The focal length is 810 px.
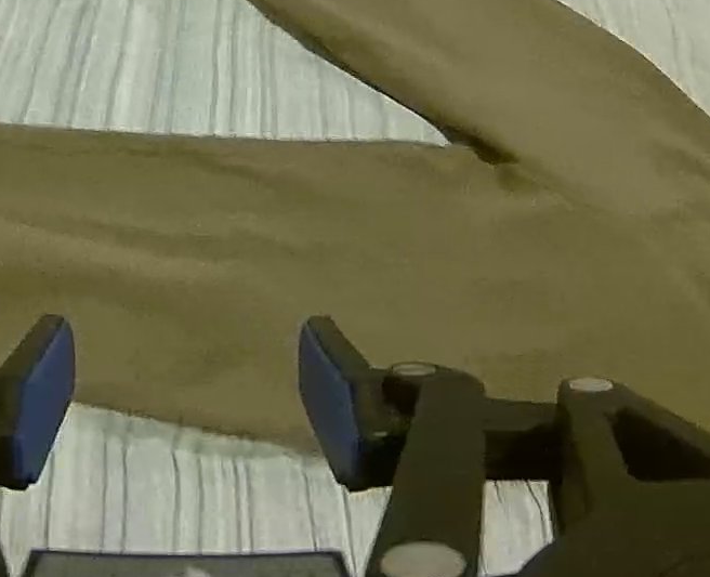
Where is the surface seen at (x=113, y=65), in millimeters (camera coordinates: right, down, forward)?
(-145, -134, 459)

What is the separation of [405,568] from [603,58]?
2.002 ft

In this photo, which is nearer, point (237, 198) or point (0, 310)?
point (0, 310)

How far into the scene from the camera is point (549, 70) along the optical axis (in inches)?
22.82

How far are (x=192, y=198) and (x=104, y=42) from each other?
0.406 ft

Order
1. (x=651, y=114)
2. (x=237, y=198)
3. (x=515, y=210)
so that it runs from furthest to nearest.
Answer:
(x=651, y=114) → (x=515, y=210) → (x=237, y=198)

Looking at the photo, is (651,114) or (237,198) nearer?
(237,198)

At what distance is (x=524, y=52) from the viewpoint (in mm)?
578

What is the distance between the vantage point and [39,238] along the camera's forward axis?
1.269 feet

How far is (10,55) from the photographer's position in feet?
1.413

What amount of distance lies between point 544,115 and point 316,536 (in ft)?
1.085

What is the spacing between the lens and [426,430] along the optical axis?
95 millimetres

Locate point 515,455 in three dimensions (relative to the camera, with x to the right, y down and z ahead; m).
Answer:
(0.021, 0.022, 0.101)

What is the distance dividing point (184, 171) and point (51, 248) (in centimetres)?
8.9

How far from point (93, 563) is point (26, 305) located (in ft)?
1.116

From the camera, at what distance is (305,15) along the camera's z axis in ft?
1.710

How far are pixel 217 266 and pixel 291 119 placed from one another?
122mm

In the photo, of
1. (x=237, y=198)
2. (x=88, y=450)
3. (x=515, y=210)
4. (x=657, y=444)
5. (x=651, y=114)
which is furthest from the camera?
(x=651, y=114)

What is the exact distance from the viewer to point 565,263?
514mm

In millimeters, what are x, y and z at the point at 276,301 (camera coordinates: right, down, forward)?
(-41, 7, 429)

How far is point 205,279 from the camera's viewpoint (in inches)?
16.45

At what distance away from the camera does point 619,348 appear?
0.504m

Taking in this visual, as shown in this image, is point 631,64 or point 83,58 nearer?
point 83,58
